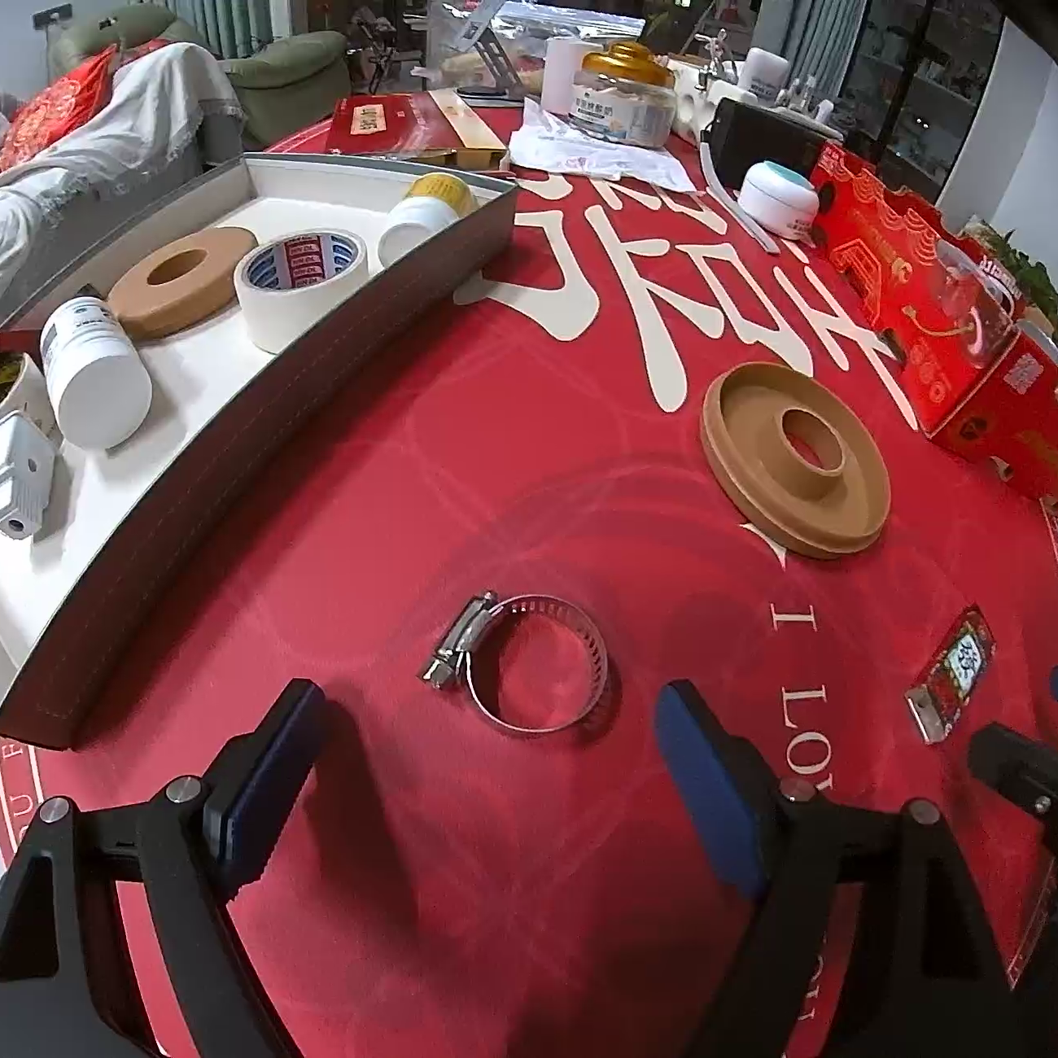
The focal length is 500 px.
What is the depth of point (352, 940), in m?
0.092
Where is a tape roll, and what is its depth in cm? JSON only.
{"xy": [323, 266], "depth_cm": 17.9}
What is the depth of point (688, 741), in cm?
9.5
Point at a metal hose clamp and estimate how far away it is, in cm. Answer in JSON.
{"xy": [450, 662], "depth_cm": 12.0}
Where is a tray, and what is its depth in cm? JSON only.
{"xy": [106, 570], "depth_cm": 9.9}
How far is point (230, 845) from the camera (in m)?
0.061
